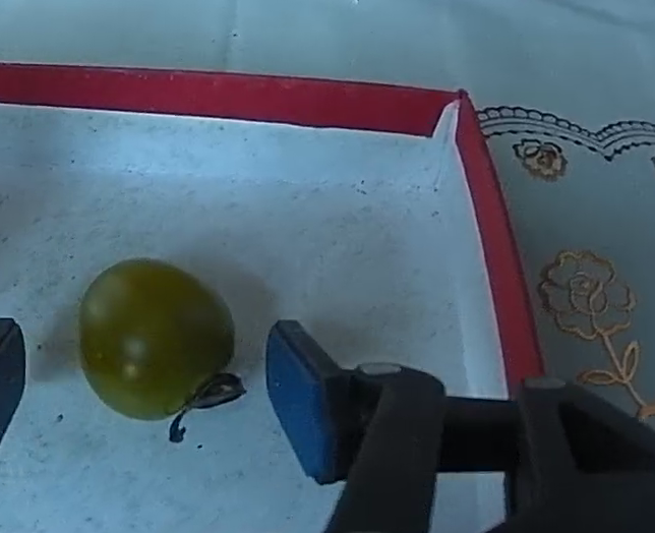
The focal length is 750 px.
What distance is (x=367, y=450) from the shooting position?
8.0 cm

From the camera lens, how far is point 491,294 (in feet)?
0.580

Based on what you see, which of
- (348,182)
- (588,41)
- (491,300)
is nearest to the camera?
(491,300)

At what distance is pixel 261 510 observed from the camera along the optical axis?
0.517 ft

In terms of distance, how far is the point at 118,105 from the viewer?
8.09 inches

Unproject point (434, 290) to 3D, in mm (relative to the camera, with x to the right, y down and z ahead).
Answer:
(29, 7, 201)

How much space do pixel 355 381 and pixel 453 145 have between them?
4.81 inches

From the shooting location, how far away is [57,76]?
20.1 cm

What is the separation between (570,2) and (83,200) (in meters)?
0.240

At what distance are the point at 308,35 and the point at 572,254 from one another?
0.135m

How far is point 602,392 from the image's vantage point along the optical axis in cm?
18.8

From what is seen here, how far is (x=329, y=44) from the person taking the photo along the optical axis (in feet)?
0.921

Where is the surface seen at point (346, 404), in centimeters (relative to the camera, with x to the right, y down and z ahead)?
(0.3, 1.8, 9.9)

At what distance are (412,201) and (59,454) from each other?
0.120 metres

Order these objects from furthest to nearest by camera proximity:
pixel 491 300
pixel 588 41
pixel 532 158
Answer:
1. pixel 588 41
2. pixel 532 158
3. pixel 491 300

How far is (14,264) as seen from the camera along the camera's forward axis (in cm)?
19.1

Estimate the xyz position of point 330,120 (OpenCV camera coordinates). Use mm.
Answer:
(1, -40, 210)

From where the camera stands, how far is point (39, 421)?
0.533ft

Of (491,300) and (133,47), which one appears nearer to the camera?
(491,300)

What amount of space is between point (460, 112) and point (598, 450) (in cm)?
13.7

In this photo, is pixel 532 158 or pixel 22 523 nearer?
pixel 22 523

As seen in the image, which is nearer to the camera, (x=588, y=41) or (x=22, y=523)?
(x=22, y=523)

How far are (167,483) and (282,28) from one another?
0.191 m
